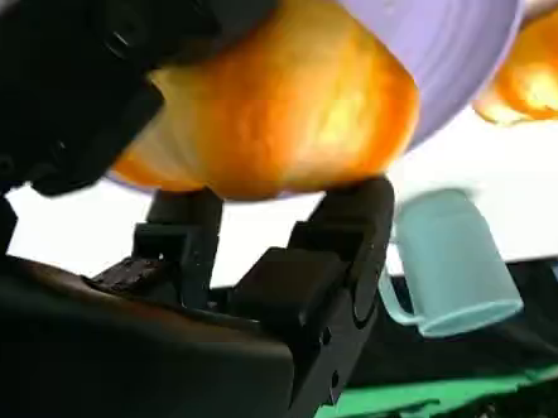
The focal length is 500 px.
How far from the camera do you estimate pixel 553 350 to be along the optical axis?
86.8cm

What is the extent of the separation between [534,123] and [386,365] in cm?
56.6

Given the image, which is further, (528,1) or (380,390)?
(380,390)

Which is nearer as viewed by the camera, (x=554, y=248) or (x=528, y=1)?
(x=528, y=1)

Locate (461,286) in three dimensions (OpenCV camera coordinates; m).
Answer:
(0.127, 0.054, 0.337)

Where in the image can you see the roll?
(279, 107)

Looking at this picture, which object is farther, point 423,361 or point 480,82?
point 423,361

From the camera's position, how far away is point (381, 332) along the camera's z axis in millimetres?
799

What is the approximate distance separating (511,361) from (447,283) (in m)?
0.624

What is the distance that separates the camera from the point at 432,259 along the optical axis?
354 millimetres

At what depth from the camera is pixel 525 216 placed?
455 millimetres

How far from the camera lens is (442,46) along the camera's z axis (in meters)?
0.223

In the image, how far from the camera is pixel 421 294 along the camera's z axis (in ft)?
1.157

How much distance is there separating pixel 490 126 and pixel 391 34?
0.123 meters

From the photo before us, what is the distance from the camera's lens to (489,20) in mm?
201

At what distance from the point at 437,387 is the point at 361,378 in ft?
0.528

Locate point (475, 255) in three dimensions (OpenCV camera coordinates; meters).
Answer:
(0.141, 0.034, 0.348)

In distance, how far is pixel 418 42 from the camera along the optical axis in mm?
222
